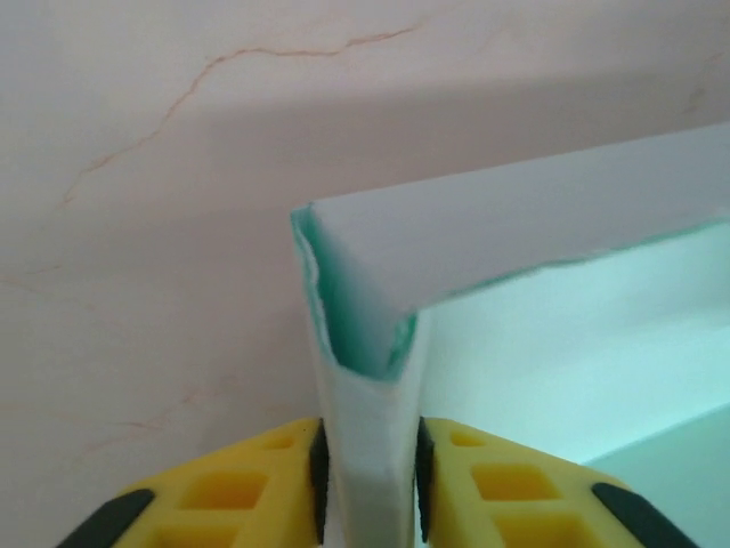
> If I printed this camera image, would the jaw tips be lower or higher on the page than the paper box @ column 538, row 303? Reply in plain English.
The jaw tips are lower in the camera image.
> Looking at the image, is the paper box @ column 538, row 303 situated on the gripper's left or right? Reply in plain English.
In the photo, the paper box is found to the right of the gripper.
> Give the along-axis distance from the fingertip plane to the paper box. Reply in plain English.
The approach-axis offset between the TCP and the paper box is 6 cm.
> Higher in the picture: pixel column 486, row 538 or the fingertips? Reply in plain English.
In the picture, the fingertips appear higher than pixel column 486, row 538.
